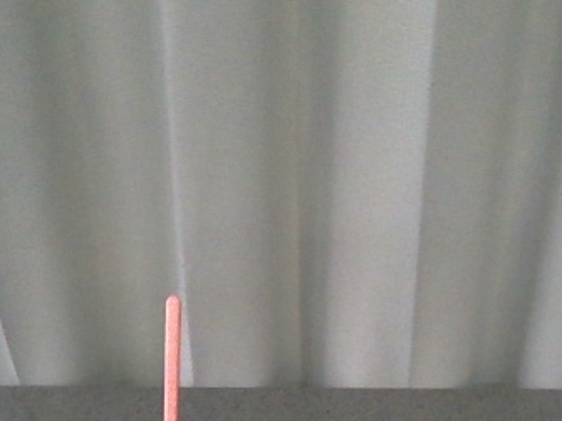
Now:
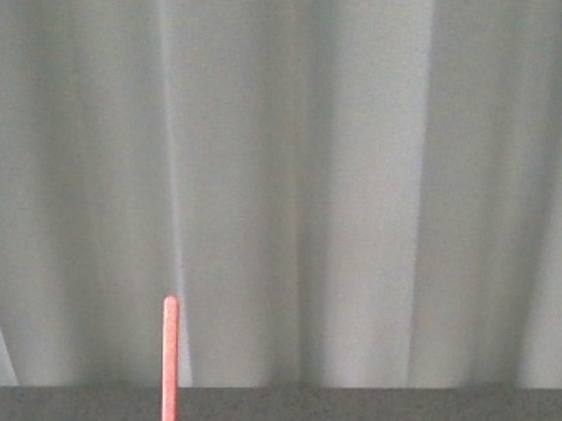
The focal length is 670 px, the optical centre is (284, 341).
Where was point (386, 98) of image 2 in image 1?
[389, 98]
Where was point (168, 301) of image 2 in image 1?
[170, 300]
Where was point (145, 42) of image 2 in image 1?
[147, 42]
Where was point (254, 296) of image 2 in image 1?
[255, 295]
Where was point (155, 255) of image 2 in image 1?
[156, 255]
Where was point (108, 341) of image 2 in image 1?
[109, 340]
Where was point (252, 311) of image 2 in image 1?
[254, 310]
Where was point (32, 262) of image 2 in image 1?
[34, 261]
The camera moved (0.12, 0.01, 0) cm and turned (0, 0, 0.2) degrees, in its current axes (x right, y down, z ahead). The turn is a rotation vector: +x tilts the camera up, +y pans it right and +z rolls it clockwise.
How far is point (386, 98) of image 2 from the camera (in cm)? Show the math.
Match in image 1: (389, 98)
Lens distortion: small
Corrected for the turn = (389, 98) rotated by (0, 0, -0.2) degrees = (388, 98)
Parallax in x = 388 - 386 = 2 px, too small to triangulate
Depth: about 52.3 cm
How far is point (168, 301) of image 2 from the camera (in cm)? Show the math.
Match in image 1: (170, 300)
Lens distortion: small
Corrected for the turn = (170, 300) rotated by (0, 0, -0.2) degrees = (170, 300)
Parallax in x = 170 - 168 = 2 px, too small to triangulate
Depth: about 34.7 cm
